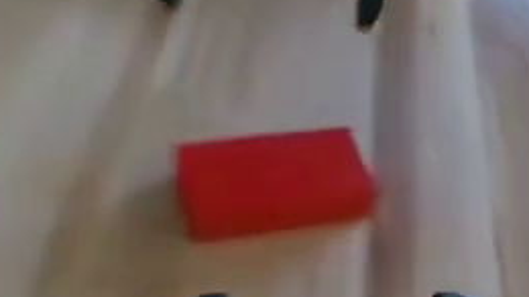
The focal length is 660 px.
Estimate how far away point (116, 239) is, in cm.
20.5
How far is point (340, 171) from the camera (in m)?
0.215
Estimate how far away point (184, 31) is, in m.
0.278
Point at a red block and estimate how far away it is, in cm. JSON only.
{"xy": [271, 182], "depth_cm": 21.0}
